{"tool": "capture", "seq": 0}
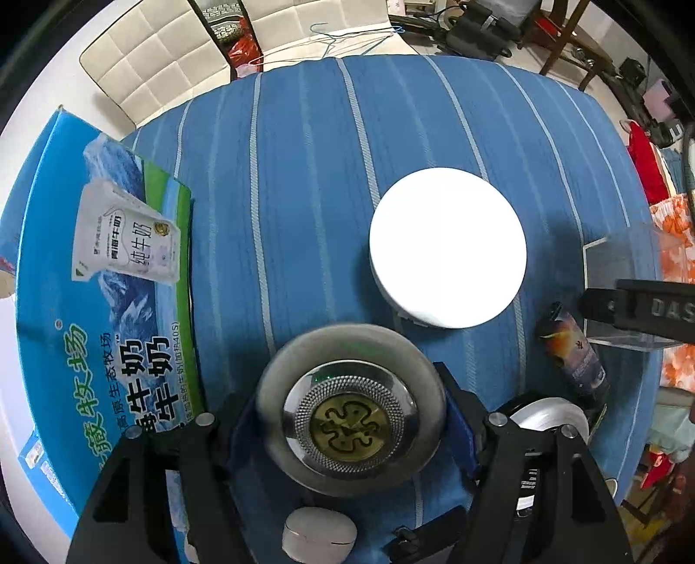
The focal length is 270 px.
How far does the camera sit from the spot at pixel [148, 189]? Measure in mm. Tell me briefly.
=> Depth: 99 millimeters.
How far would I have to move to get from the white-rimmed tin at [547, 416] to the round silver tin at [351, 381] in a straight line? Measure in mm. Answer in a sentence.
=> I get 106 millimeters.
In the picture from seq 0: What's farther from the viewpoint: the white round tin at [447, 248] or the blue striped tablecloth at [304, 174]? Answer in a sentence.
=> I think the blue striped tablecloth.
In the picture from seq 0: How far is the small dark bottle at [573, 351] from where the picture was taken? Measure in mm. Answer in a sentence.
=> I'd say 110 millimeters.
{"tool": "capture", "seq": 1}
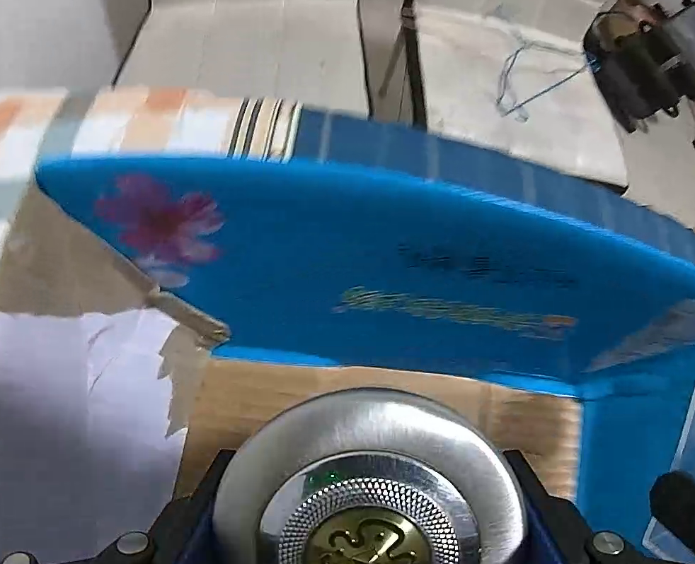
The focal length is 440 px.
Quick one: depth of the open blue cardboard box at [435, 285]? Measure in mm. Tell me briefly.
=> Approximately 166 millimeters.
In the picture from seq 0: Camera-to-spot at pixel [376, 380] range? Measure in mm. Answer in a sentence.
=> It's 84 millimeters away.
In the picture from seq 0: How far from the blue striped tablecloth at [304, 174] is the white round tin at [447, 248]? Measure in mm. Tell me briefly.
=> Estimated: 93 millimeters.
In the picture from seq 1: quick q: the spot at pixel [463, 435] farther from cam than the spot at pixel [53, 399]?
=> No.
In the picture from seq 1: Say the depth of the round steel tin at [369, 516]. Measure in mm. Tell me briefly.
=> Roughly 79 millimeters.
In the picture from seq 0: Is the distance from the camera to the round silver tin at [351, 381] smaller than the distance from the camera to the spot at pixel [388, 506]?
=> Yes.
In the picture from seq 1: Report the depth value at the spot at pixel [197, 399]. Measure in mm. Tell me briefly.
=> Roughly 202 millimeters from the viewpoint.
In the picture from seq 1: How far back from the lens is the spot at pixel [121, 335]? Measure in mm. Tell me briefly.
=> Looks like 168 millimeters.
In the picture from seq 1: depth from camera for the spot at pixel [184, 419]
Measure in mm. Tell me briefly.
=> Somewhere near 196 millimeters.
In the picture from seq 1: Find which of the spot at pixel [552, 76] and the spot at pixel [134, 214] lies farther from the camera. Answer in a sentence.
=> The farther one is the spot at pixel [552, 76].
